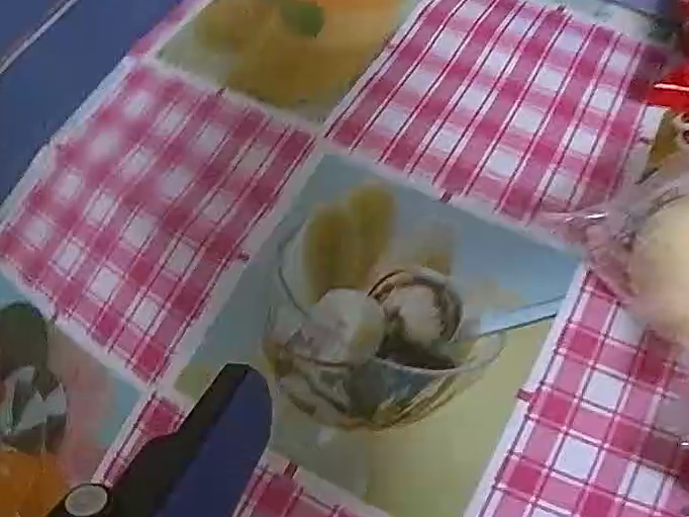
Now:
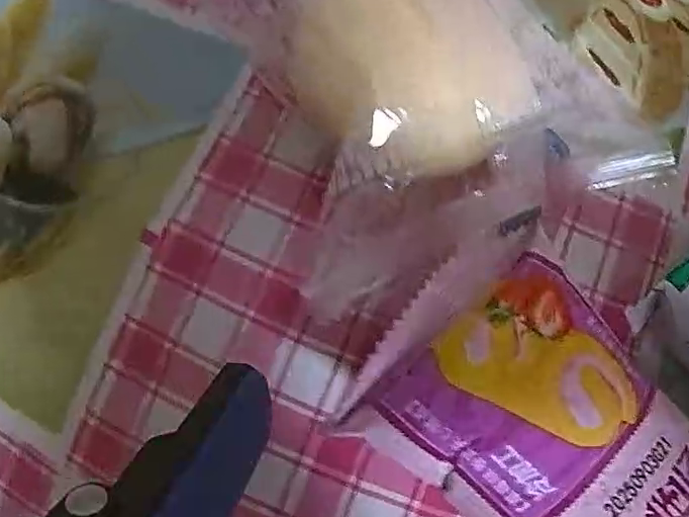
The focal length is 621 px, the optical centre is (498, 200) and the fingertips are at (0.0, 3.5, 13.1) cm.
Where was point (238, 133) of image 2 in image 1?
[582, 319]
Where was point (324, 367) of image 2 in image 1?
[656, 479]
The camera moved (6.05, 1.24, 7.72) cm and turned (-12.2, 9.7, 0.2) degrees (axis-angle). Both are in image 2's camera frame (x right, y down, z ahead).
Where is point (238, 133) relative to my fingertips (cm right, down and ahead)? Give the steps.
Match in image 1: (582, 319)
Lens distortion: too large to triangulate
Estimated depth ≈ 15.2 cm
Right of the camera ≈ -6.8 cm
Down from the camera ≈ -1.8 cm
From the fingertips = (right, down, depth) − fingertips = (-6.8, -1.8, 15.2) − (0.0, 3.5, 13.1) = (-6.8, -5.3, 2.1) cm
Would closing now pinch that exact spot? no
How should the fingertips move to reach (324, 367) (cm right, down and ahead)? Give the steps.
Match in image 1: (656, 479)
Lens distortion: too large to triangulate
Estimated depth ≈ 13.7 cm
Right of the camera ≈ -4.1 cm
Down from the camera ≈ 3.9 cm
From the fingertips = (right, down, depth) − fingertips = (-4.1, 3.9, 13.7) − (0.0, 3.5, 13.1) = (-4.1, 0.4, 0.6) cm
Would closing now pinch that exact spot? maybe
